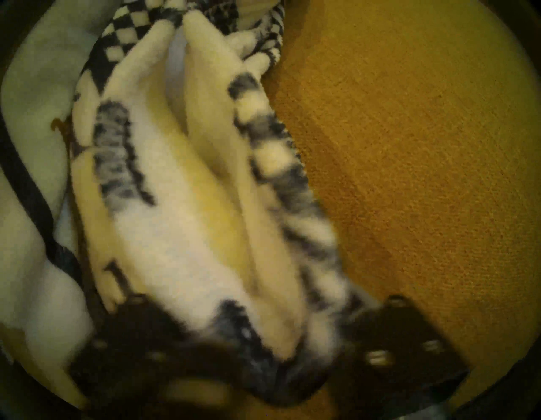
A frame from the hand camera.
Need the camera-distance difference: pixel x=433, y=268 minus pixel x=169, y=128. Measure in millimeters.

-36 millimeters

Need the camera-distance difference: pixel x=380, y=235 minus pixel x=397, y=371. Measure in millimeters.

56 millimeters

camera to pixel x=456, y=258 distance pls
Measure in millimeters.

93 millimeters

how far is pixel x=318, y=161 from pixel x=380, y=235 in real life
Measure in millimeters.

53 millimeters

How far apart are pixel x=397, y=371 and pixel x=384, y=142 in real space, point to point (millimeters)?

108 millimeters

